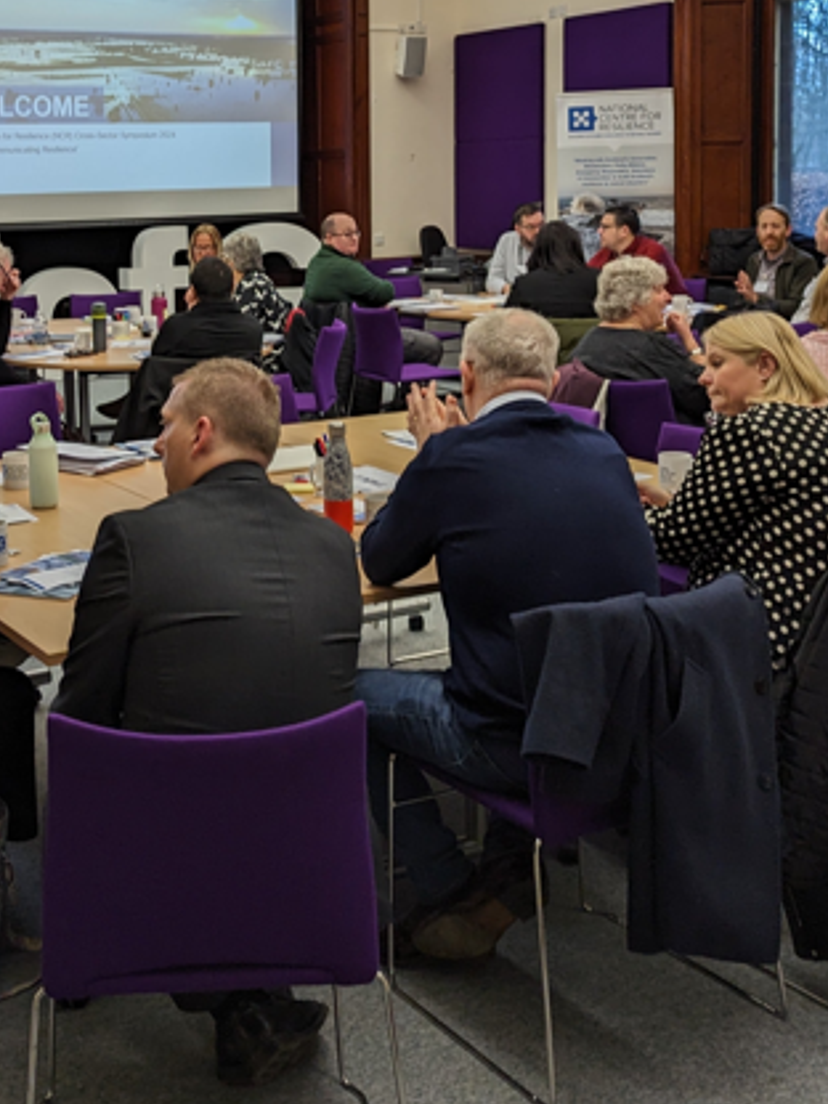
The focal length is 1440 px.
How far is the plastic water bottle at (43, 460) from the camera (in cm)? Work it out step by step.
Opposite edges: (42, 412), (44, 509)
Real span ≈ 24.7 cm
Apparent span = sqrt((44 - 42)^2 + (509 - 412)^2) = 97 px
Distance = focal length * real span / apparent span = 1440 * 24.7 / 97 = 366.7 cm
